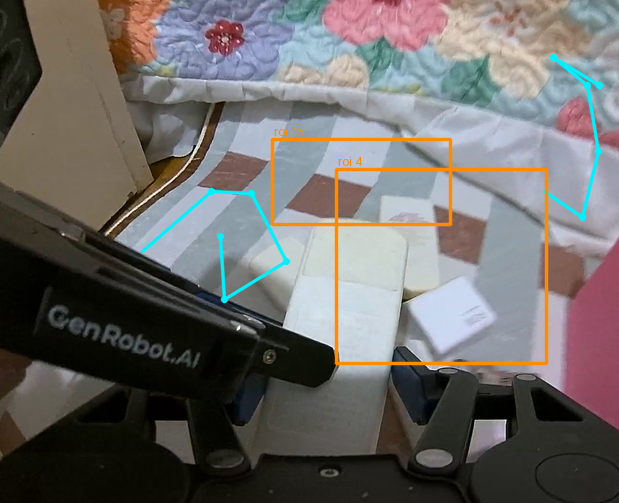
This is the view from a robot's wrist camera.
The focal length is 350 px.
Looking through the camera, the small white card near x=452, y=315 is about 238 millimeters away.
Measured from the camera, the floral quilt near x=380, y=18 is 327 millimeters away.
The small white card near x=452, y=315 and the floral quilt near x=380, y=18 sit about 320 millimeters from each other.
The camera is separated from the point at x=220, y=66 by 377 millimeters.
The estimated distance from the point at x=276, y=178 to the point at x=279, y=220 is 75 millimeters.
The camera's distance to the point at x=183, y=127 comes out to 470 millimeters.
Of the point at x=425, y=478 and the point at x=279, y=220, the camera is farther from the point at x=279, y=220.
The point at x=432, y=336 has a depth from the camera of 229 millimeters.
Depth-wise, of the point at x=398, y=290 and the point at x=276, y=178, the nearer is the point at x=398, y=290.
